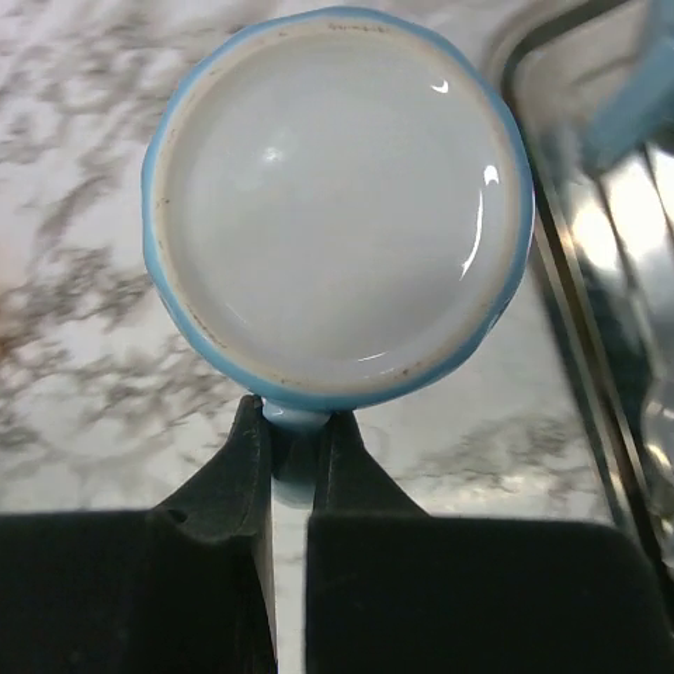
With the gripper opened to 0.05 meters, will the cream-lined light blue cup seen at (334, 181) fit between the fingers? (Y/N) N.
Identify the one closer to the camera: the light blue handle seen at (653, 94) or the cream-lined light blue cup seen at (334, 181). The cream-lined light blue cup.
